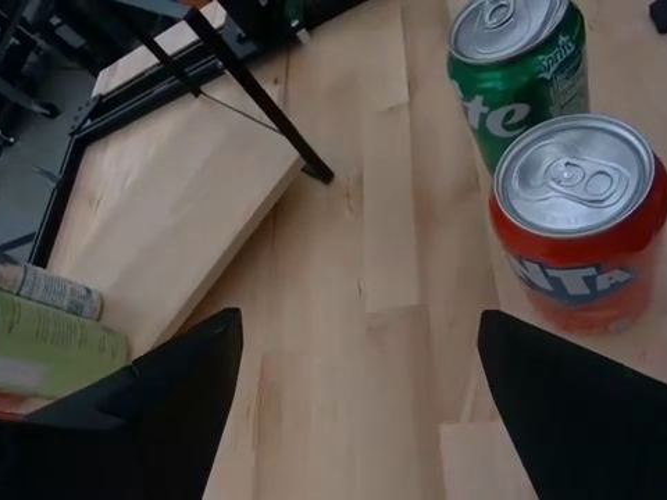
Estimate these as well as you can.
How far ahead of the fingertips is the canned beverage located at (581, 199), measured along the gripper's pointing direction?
63 millimeters
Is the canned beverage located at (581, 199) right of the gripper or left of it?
right
